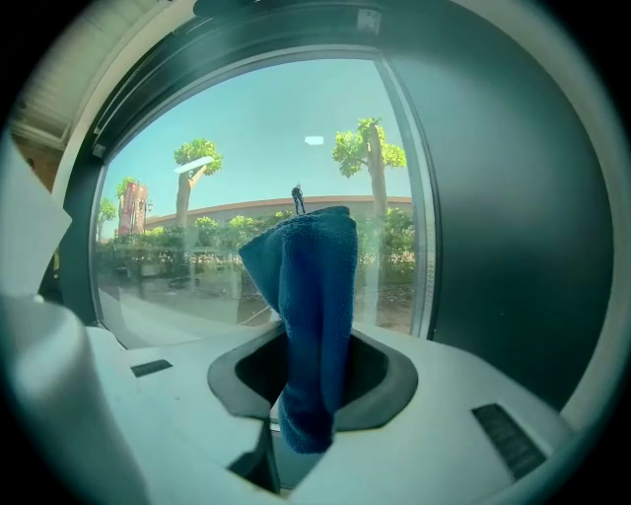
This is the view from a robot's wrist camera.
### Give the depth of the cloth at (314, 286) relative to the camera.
7.5 cm

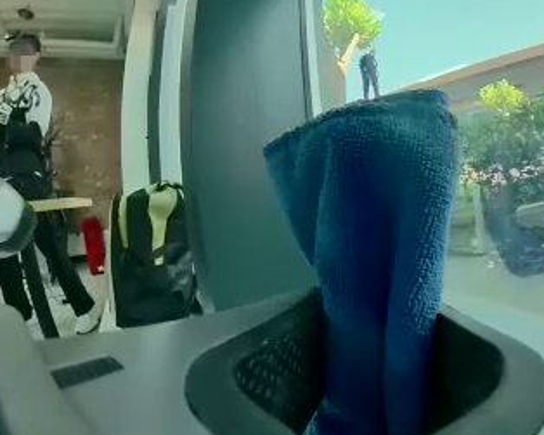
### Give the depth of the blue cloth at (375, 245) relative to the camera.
7.1 cm

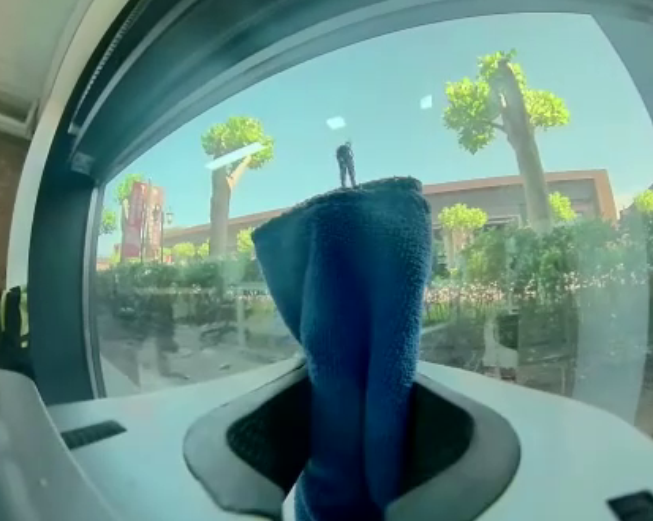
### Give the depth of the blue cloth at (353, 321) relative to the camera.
7.4 cm

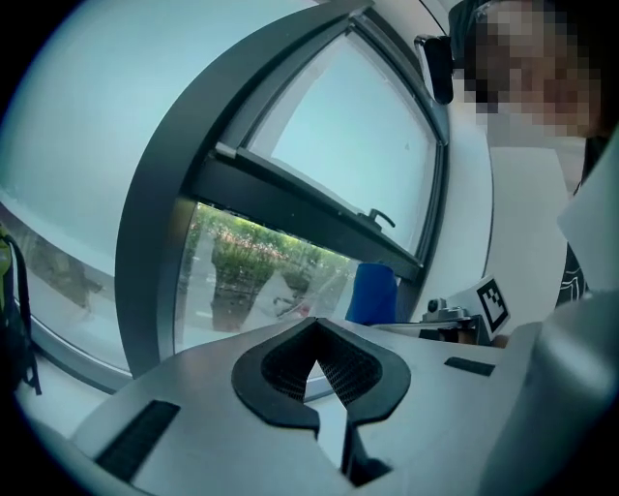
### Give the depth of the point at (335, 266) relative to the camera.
52.5 cm

